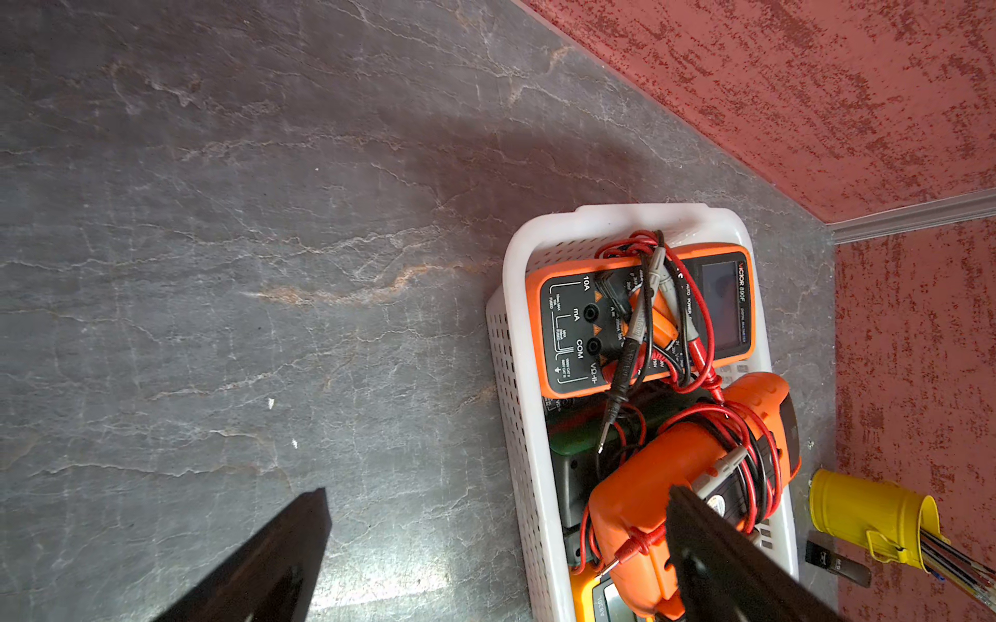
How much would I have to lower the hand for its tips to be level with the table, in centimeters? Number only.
18
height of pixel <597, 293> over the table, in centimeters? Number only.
11
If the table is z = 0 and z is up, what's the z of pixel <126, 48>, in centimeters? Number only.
0
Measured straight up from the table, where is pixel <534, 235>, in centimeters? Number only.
10
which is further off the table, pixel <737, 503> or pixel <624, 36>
pixel <737, 503>
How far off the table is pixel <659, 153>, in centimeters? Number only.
0
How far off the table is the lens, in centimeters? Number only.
27
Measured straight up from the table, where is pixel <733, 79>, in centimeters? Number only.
5
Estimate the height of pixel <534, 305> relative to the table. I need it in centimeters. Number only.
10
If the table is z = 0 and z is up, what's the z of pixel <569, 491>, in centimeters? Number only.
9
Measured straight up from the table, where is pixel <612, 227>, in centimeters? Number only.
10
